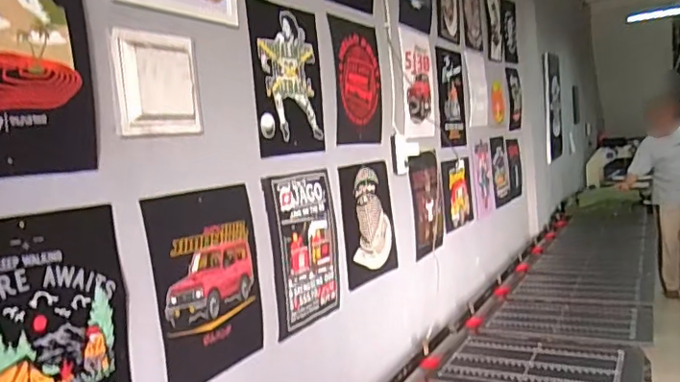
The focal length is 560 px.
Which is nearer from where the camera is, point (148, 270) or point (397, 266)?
point (148, 270)

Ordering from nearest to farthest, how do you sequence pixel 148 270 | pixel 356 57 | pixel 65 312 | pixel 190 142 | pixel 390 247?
1. pixel 65 312
2. pixel 148 270
3. pixel 190 142
4. pixel 356 57
5. pixel 390 247

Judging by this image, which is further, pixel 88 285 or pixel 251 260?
pixel 251 260

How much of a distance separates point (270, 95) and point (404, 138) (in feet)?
2.968

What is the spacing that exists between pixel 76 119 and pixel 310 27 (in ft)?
2.810

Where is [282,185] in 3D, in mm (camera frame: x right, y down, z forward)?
(-153, -14, 1490)

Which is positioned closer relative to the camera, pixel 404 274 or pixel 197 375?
pixel 197 375

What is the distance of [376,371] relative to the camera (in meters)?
2.014

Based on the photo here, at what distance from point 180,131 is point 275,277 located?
469 millimetres

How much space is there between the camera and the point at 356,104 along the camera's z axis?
1853 millimetres

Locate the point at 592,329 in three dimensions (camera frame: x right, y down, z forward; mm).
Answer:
(1038, 571, 2295)

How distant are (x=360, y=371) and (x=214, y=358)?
2.618 feet

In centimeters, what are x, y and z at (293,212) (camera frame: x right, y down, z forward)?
(-12.6, 5.8, 150.9)

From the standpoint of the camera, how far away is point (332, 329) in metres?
1.723

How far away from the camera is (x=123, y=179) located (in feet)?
3.395

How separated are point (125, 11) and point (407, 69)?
4.812ft

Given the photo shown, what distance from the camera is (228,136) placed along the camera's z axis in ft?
4.279

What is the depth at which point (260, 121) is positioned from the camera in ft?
4.632

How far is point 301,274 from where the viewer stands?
152.4 cm

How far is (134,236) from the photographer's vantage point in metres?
1.050

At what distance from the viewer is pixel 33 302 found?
2.811 feet

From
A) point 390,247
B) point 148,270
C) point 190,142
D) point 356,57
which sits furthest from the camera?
point 390,247

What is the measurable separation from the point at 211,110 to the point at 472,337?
1525 millimetres
